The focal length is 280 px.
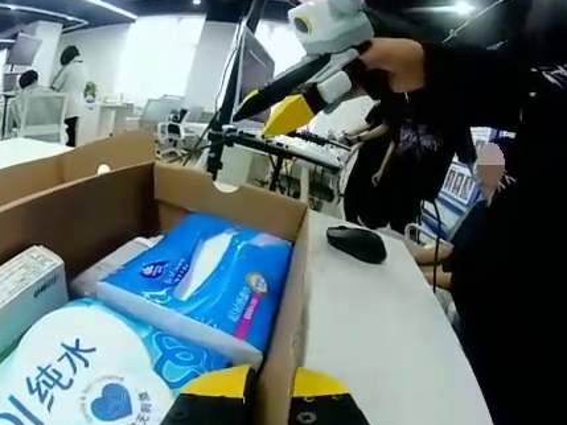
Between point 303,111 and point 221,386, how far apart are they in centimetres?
21.8

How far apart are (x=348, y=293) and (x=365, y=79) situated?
24.0cm

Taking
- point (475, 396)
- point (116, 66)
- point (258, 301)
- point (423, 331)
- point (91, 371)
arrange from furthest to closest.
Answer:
point (116, 66) > point (423, 331) > point (475, 396) > point (258, 301) > point (91, 371)

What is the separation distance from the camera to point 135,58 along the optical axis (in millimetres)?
3746

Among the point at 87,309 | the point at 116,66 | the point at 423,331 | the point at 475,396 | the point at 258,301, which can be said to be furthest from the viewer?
the point at 116,66

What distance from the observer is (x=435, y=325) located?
10.89 inches

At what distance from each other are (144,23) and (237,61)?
191.40 inches

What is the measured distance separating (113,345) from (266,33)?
13.683 ft

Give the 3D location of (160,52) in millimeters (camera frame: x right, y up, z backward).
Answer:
(-1943, 2752, -3768)

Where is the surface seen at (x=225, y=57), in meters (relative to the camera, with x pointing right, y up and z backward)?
(-0.848, 2.476, -3.849)

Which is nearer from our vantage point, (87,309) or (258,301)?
(87,309)

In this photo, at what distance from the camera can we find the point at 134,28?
3.614 m

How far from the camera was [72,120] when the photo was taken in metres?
2.305

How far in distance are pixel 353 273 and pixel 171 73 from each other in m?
4.657

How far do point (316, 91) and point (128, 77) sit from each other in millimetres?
4969

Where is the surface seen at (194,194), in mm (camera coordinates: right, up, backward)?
(-80, 17, -244)

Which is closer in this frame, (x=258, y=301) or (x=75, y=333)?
(x=75, y=333)

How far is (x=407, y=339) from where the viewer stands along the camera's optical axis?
0.238 meters

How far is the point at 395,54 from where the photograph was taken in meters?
0.253

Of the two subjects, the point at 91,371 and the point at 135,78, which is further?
the point at 135,78

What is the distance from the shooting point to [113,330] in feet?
0.287

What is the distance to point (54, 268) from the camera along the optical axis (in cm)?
10.1

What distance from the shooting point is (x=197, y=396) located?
0.247ft
